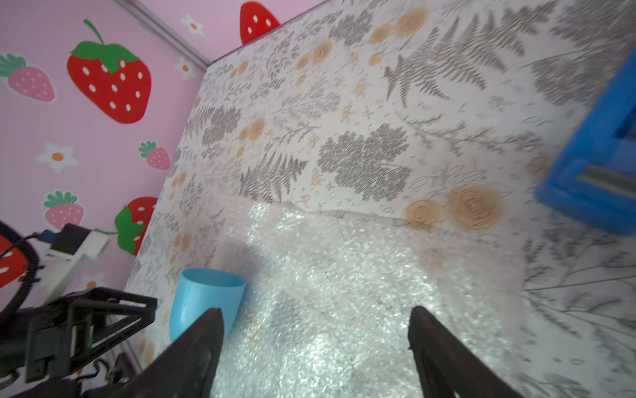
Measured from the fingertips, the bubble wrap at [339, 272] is 157 millimeters away.
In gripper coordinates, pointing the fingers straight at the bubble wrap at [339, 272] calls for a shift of 26 millimeters right and 94 millimeters down.
